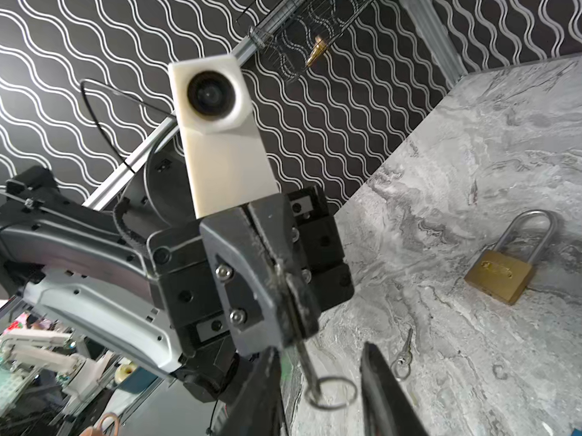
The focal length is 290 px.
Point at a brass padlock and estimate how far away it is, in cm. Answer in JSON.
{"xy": [501, 274], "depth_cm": 31.0}
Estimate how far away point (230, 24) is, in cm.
59.7
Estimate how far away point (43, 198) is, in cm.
28.3
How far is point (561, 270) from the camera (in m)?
0.288
